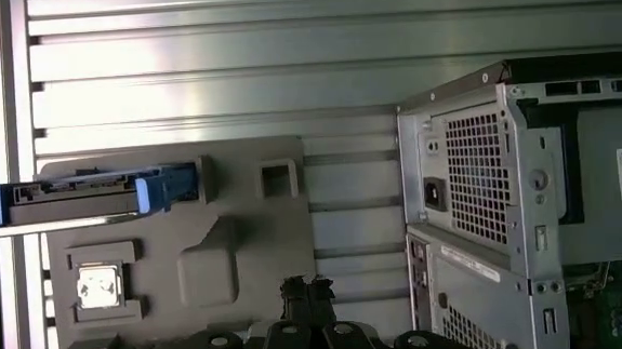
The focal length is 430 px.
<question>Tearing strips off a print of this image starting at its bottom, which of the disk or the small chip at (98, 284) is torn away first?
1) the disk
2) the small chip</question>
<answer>2) the small chip</answer>
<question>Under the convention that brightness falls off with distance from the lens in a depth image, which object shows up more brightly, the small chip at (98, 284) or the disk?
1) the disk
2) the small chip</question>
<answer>1) the disk</answer>
